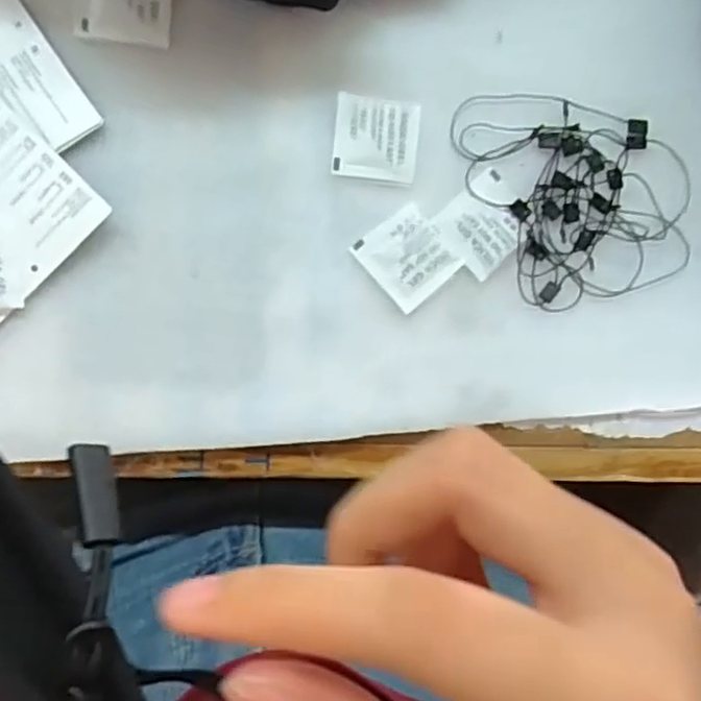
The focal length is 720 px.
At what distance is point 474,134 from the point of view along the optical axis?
0.358m

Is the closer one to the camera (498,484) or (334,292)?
(498,484)

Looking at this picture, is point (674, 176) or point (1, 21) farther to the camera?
point (674, 176)

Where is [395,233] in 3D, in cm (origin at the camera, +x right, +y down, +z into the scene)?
(2.2, -5.7, 34.9)

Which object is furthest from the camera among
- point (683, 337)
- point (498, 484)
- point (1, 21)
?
point (683, 337)

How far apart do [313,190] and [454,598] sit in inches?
10.13

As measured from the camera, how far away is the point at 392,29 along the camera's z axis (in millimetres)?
351

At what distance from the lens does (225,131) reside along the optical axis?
34.1cm

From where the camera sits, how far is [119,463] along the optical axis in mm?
336

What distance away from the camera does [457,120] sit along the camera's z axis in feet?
1.171

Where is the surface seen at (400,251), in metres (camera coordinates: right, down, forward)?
(0.024, -0.048, 0.349)

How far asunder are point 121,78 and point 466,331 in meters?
0.202

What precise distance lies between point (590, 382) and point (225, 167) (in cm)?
21.0

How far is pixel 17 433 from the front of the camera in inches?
12.45

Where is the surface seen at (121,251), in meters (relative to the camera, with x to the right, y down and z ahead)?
(-0.105, -0.045, 0.330)

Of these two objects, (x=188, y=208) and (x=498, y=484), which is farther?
(x=188, y=208)

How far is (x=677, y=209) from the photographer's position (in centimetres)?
37.2

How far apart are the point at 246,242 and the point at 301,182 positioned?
1.57 inches

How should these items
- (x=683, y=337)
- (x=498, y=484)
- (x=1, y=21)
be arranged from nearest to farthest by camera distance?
1. (x=498, y=484)
2. (x=1, y=21)
3. (x=683, y=337)

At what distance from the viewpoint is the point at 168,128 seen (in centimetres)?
33.7

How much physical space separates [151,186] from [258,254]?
0.058 m

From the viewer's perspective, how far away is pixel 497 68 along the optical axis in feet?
1.187
